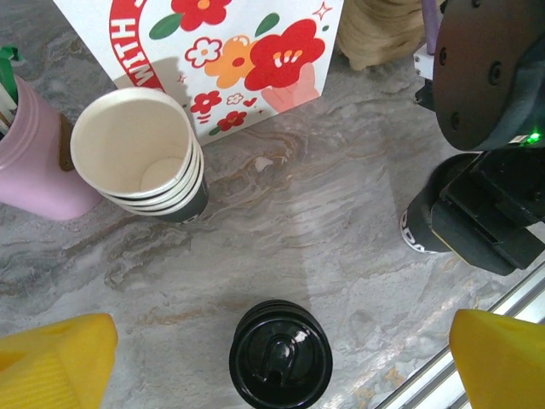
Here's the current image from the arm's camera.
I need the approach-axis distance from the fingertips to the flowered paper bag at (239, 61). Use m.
0.271 m in the pointing direction.
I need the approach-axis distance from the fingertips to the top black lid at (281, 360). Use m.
0.144 m in the pointing direction.
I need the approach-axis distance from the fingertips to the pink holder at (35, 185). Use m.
0.208 m in the pointing direction.
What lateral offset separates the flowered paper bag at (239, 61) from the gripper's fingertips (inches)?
It's 1.5 in left.
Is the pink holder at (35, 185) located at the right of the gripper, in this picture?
no
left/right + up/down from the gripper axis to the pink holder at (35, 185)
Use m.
It's 0.223 m left and 0.042 m down.
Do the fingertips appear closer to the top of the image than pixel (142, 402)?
Yes.
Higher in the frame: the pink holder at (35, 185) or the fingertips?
The pink holder at (35, 185) is higher in the frame.
